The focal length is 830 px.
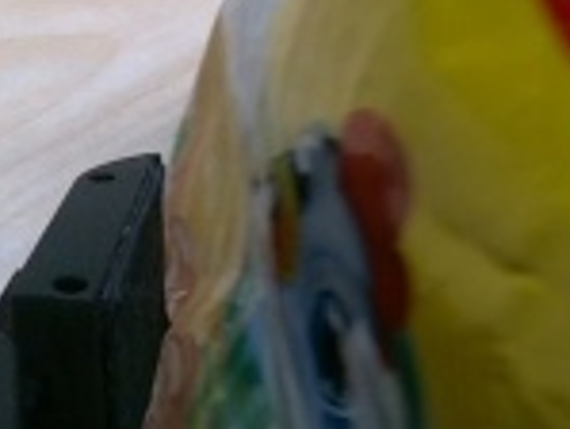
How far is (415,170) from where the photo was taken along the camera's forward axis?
0.065m

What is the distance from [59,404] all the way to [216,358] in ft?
0.059

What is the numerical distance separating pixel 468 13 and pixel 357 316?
0.026 meters

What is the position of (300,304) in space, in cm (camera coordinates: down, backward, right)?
(0.9, -7.9, 0.1)

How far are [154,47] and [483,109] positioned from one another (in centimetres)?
15.0

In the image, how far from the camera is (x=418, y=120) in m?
0.065

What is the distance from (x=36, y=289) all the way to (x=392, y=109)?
4.0 cm

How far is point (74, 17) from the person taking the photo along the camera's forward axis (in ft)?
0.644

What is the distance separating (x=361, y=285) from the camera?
7.1 cm

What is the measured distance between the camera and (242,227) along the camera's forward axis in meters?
0.091

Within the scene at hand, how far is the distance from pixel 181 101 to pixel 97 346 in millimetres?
116

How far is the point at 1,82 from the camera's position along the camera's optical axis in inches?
6.93

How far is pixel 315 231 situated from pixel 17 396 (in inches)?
1.20

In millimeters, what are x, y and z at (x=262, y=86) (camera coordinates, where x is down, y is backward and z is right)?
(-14, -89, -2)

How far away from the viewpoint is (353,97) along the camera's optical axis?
72 mm

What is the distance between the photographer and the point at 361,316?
0.070 m

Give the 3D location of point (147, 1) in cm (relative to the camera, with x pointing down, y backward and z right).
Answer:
(-5.3, -20.9, -3.5)

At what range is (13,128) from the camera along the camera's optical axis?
6.69 inches
